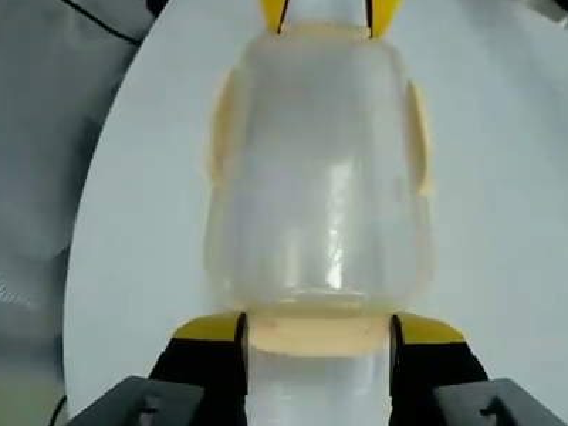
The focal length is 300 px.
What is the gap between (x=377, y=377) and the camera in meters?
0.20

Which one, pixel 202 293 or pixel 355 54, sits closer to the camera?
pixel 355 54

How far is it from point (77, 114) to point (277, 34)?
24.3 centimetres

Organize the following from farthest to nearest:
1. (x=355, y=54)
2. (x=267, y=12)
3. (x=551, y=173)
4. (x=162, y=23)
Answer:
(x=162, y=23)
(x=551, y=173)
(x=355, y=54)
(x=267, y=12)

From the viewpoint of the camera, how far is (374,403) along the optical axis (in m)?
0.19

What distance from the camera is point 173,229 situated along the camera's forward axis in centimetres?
23.2

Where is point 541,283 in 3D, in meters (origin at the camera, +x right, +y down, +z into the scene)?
(0.258, 0.081, 0.218)

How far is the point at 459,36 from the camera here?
328mm

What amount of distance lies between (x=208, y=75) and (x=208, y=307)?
22.2 centimetres

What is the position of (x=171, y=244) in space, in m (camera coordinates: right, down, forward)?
(-0.090, 0.027, 0.227)

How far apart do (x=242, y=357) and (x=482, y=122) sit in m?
0.34

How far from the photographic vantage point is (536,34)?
1.208ft

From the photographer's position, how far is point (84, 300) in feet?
0.69

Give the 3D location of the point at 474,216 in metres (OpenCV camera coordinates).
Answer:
(0.176, 0.007, 0.240)

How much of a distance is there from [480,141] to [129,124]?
14.41 inches

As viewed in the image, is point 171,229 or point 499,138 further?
point 499,138

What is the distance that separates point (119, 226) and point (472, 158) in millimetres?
339

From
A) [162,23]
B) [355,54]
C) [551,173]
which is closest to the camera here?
[355,54]

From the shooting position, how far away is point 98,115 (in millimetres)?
292

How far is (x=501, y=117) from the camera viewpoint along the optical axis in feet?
0.92

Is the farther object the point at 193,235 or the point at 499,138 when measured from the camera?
the point at 499,138

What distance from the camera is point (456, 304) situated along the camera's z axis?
21.5cm

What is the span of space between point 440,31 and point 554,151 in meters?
0.23
